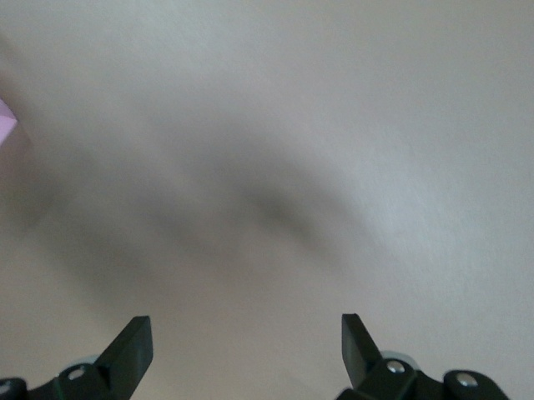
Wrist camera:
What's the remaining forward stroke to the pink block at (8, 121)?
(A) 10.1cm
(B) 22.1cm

(B) 22.1cm

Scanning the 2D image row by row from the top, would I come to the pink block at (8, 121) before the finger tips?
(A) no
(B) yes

(B) yes

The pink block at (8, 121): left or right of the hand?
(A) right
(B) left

(B) left

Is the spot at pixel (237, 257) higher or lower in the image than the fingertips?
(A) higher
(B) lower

(A) higher

